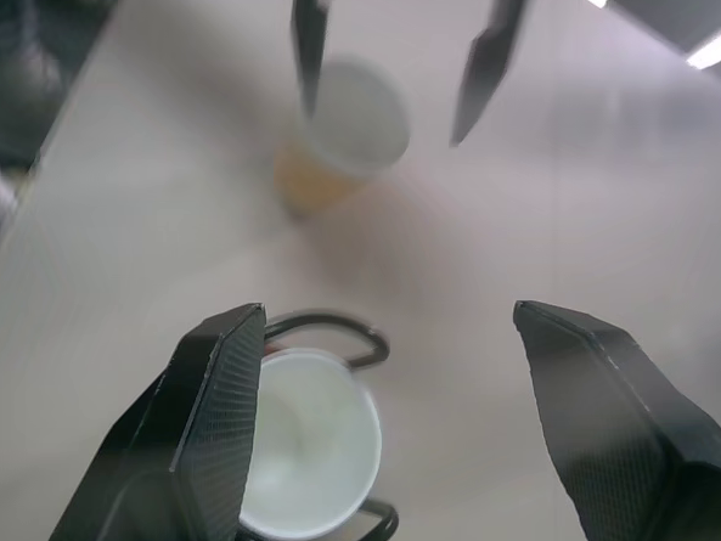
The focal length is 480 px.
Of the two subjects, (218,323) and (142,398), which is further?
(218,323)

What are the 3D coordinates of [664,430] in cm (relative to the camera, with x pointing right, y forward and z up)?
(3.9, 6.2, -2.0)

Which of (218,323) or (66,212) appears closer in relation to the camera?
(218,323)

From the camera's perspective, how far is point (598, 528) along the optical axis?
72 mm

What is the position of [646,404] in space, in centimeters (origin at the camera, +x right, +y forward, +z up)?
(3.8, 6.5, -1.8)

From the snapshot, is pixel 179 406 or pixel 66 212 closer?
pixel 179 406

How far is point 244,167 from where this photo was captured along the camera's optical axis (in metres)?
0.33

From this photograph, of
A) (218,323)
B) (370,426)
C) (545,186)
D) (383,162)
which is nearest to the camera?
(218,323)

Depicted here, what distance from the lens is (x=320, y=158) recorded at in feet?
0.89

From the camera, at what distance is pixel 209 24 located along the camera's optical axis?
1.148ft

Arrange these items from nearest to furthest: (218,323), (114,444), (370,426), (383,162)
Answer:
(114,444) → (218,323) → (370,426) → (383,162)

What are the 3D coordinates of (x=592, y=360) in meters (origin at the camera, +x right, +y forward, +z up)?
(0.036, 0.074, -0.014)

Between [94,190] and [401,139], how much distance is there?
18.9 centimetres

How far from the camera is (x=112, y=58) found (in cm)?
31.1

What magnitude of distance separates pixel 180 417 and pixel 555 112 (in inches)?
20.98

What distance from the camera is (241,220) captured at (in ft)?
1.04

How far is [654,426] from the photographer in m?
0.06

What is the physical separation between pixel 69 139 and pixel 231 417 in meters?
0.28

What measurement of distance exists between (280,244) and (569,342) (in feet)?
0.86

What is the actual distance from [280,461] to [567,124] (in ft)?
1.45

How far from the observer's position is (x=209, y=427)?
6.6cm

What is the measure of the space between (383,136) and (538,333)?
225 millimetres

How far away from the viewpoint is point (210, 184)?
1.038ft
